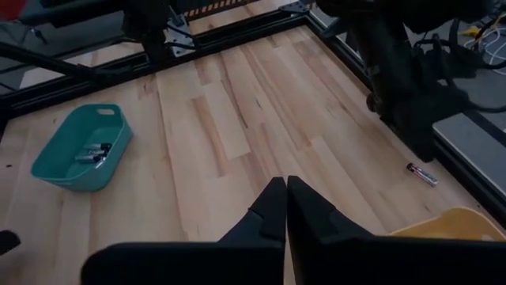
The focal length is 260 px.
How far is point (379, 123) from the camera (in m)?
0.432
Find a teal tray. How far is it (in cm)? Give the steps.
Position in the image: (96, 125)
Edge pixels: (64, 187), (105, 104)
Apparent size = √((105 − 64)² + (187 − 104)²) = 93 px
Actual size ≈ 15.9 cm
Distance from the camera = focal length × actual size ÷ apparent size = 260 × 15.9 ÷ 93 = 44.5 cm
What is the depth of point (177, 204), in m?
0.390
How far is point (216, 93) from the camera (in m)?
0.526
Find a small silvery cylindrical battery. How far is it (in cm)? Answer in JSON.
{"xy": [413, 169], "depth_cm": 37.4}
